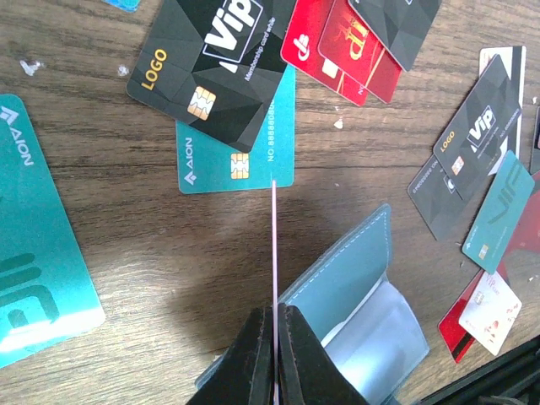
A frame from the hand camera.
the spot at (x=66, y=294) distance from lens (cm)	12
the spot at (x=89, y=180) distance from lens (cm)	12
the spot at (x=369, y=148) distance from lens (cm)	18
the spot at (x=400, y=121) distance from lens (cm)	19
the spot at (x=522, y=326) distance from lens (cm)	31
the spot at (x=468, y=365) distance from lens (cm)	28
